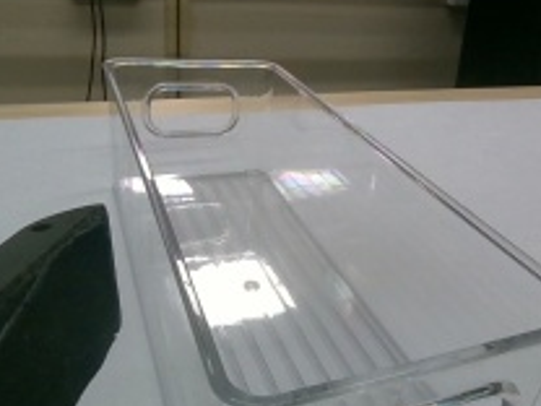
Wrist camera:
Relative to point 1,1, point 300,63 is further back by thirty-nine centimetres.
Looking through the camera, point 152,16 is about one hundred forty-six centimetres away.
Point 206,53 appears at a camera distance of one hundred fifty-eight centimetres.
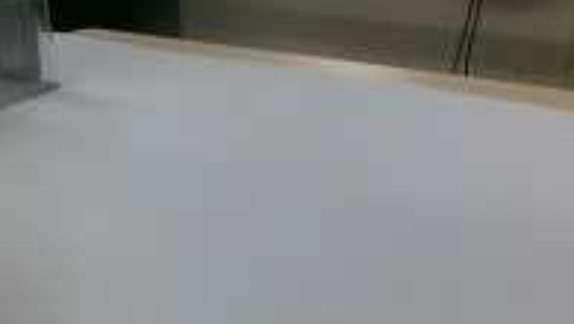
Relative to point 169,225, point 163,128 is further back by twelve centimetres.
Looking through the camera, point 457,39 is about one hundred fifty-five centimetres away.
Point 392,275 appears at a camera distance of twenty-six centimetres.
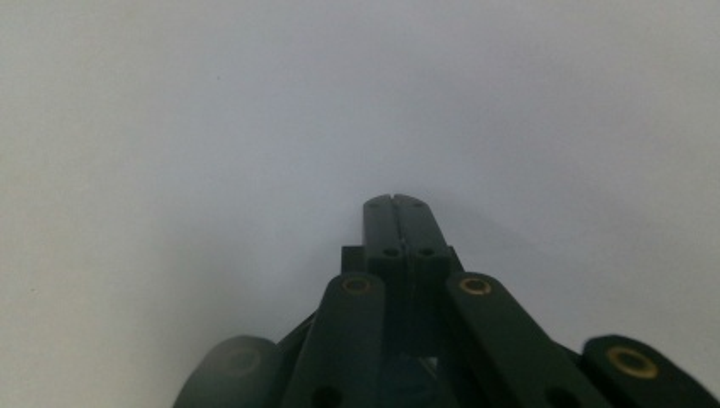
Looking through the camera, point 189,357 is about eleven centimetres away.
Point 418,187 appears at a camera distance of twelve centimetres.
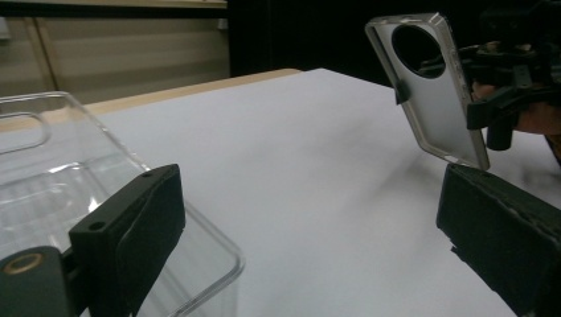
Looking through the camera, point 259,134 is about thirty-eight centimetres away.
Point 283,266 appears at a camera distance of twenty centimetres.
